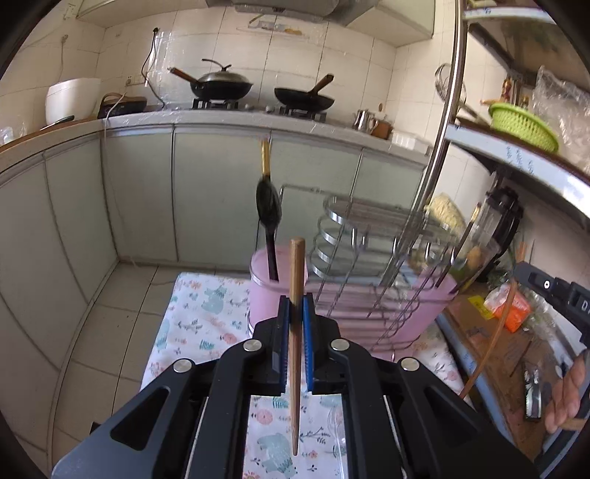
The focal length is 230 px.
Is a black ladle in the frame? yes
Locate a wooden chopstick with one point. 296,280
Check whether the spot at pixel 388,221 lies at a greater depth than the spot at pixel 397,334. no
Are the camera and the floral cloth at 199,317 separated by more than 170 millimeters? yes
